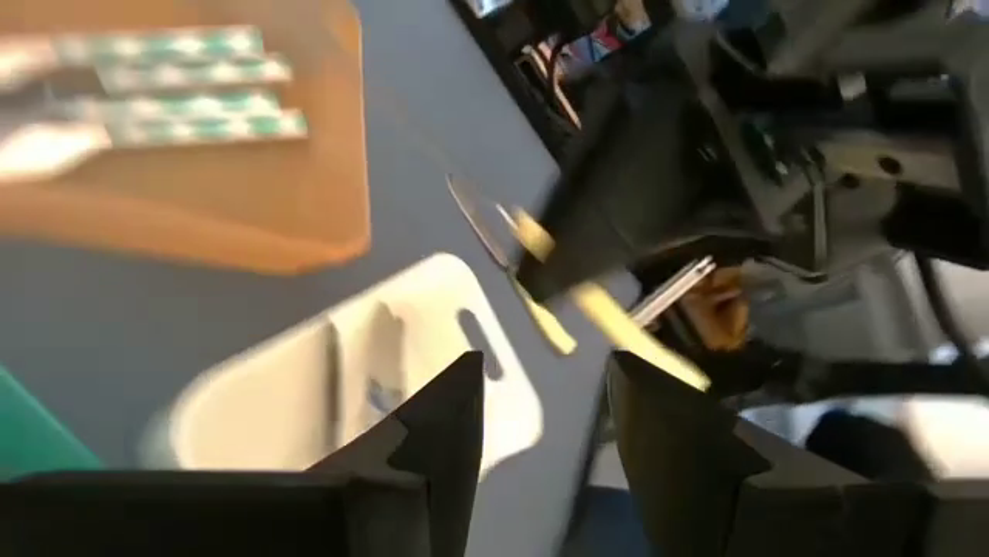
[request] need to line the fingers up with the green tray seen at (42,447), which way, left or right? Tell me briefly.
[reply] My answer: left.
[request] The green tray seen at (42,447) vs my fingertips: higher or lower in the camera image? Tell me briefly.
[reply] In the camera image, the green tray seen at (42,447) appears lower than the fingertips.
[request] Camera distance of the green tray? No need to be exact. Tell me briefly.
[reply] 7 in, roughly.
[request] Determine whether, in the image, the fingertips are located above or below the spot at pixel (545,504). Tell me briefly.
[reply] The fingertips appear above the spot at pixel (545,504) in the image.
